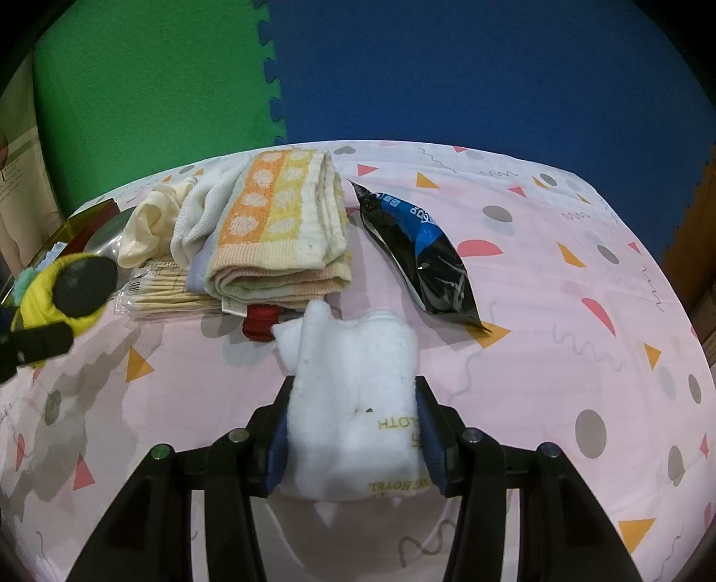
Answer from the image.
### From the camera, how far is the spot at 175,298, in cm?
about 15.6 cm

### Looking at this photo, what's the depth of the folded white cloth @ 354,394, in cm?
about 10.1 cm

### Depth ordering question: the spot at 171,105 in front of the spot at 443,183 relative to the camera? Yes or no?
no

### How far is it from the spot at 292,526 over to the spot at 344,243, in cm?
about 12.9 cm

### What's the distance between the spot at 175,298 and the folded white cloth @ 354,394, in cm?
about 13.7 cm

### Which is the more distant of the spot at 200,297 and the spot at 292,526?
the spot at 200,297

